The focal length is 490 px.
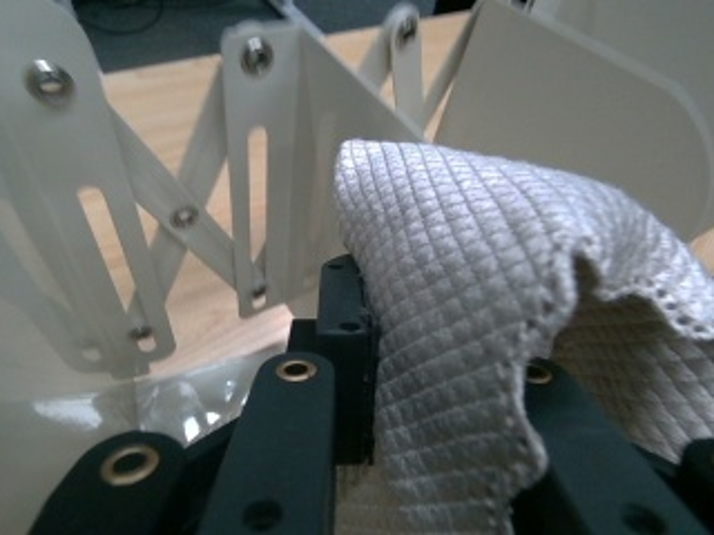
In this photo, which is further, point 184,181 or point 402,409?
point 184,181

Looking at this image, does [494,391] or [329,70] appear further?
[329,70]

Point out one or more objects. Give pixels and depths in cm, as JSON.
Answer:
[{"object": "white waffle-textured cloth", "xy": [489, 277], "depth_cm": 6.9}]

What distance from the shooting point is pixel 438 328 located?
0.07 metres

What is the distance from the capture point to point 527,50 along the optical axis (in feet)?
0.57

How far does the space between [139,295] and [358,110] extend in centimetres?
11.1

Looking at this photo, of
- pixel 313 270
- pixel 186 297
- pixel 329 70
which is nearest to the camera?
pixel 329 70

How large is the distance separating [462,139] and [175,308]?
0.16 meters

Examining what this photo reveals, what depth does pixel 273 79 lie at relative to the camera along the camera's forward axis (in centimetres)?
14.7

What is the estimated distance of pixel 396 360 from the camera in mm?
79

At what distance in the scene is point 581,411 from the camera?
6.5 cm

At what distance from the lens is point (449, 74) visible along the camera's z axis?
0.630ft

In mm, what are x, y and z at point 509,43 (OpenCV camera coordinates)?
(55, -82, 178)

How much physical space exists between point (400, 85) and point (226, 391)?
154mm

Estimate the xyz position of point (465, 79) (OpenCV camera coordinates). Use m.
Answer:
(0.042, -0.074, 0.193)

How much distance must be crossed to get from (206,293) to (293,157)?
4.54 inches

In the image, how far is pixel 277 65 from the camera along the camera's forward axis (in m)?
0.14

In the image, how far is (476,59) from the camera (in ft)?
0.61
